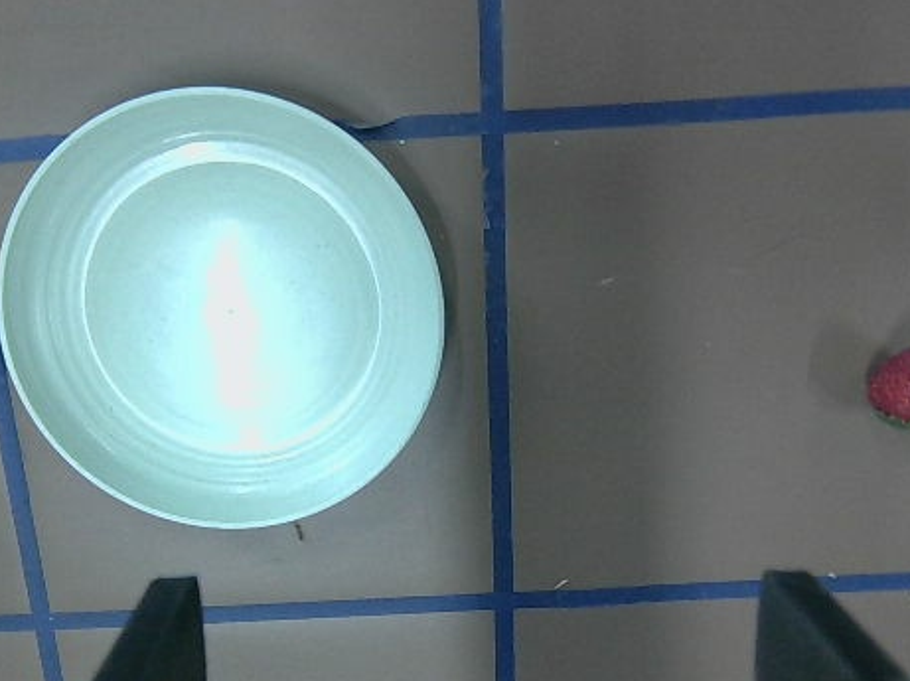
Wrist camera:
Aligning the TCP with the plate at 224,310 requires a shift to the left.
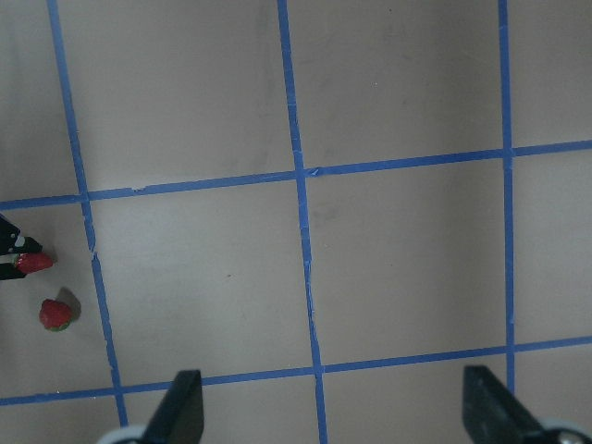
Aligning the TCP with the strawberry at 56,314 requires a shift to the left.
